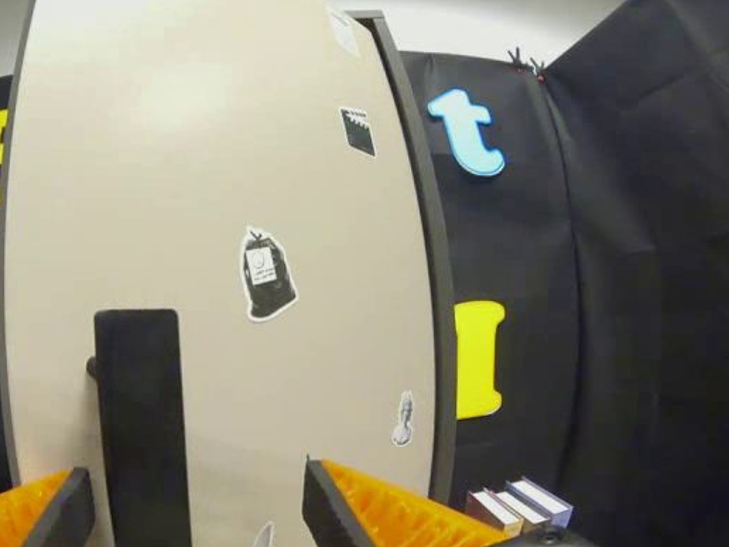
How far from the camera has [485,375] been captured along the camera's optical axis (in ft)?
3.577

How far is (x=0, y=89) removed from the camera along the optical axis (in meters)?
0.814

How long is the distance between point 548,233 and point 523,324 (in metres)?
0.277

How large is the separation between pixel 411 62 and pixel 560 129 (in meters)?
0.496

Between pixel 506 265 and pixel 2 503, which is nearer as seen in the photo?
pixel 2 503

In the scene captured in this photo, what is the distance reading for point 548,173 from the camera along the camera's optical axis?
3.942 feet

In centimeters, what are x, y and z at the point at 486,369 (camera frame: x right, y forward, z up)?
(32.0, 109.2, -26.1)

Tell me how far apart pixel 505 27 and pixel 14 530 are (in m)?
2.117

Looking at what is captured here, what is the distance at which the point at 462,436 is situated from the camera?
42.37 inches

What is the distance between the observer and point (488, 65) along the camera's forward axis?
1.242m

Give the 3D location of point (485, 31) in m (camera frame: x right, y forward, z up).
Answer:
(0.595, 1.583, 1.061)

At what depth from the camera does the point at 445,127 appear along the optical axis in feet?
3.738

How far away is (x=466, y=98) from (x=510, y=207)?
13.91 inches

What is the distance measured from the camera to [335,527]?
0.112 m

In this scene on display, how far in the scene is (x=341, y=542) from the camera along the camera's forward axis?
0.105 m

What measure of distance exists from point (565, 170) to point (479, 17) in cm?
92.3

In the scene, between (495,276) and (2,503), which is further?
(495,276)

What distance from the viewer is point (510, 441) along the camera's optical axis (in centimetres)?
108.8

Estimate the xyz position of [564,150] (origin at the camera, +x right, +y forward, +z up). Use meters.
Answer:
(0.629, 1.225, 0.386)

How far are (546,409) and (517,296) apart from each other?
0.342 m
